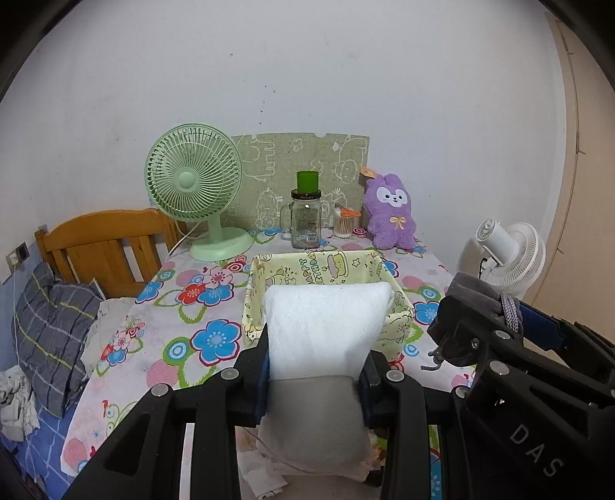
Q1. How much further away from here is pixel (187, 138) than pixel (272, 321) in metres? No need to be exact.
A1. 0.26 meters.

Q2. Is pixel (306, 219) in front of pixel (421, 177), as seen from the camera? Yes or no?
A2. Yes.

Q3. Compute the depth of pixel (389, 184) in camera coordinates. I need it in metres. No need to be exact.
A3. 0.60 meters.

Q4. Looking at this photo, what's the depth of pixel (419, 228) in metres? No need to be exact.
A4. 0.74 meters.

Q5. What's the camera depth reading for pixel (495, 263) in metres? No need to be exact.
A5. 0.63 meters.

